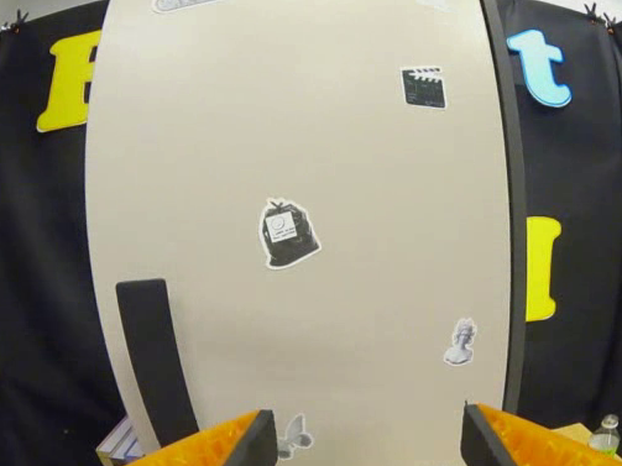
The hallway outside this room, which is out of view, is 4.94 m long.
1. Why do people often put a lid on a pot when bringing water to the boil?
A lid traps heat and steam, so the water boils faster.
2. Guess how far the surface at [67, 245] is from the lens. (in inches) Round it.
Approximately 30 in
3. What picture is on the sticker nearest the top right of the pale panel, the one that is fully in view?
A film clapperboard
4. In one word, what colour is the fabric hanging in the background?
Black
5. What's the camera's distance to the surface at [78, 8]? (in inches) Round it.
Approximately 28 in
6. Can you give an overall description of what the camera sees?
A large pale beige panel with a dark edge and a black strip at its lower left fills most of the view, dotted with black-and-white stickers. Behind it hangs black fabric decorated with yellow and blue letters. Two gripper fingers in orange and dark grey reach in from the bottom, and a clear bottle is partly visible in the lower right corner.
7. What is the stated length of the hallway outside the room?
4.94 m
